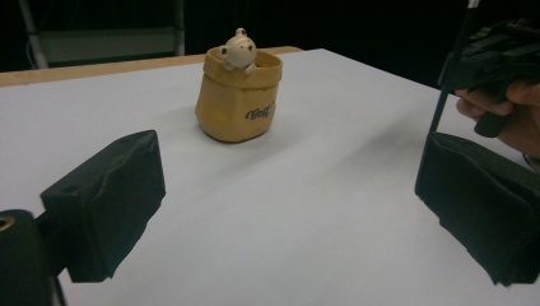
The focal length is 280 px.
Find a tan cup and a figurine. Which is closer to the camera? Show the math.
Tan cup: pixel (234, 110), depth ≈ 26.0 cm
Figurine: pixel (238, 50), depth ≈ 22.6 cm
Depths: 22.6 < 26.0
Closer: figurine
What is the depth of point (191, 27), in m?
2.273
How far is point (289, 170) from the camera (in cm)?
26.3
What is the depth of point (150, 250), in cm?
17.2
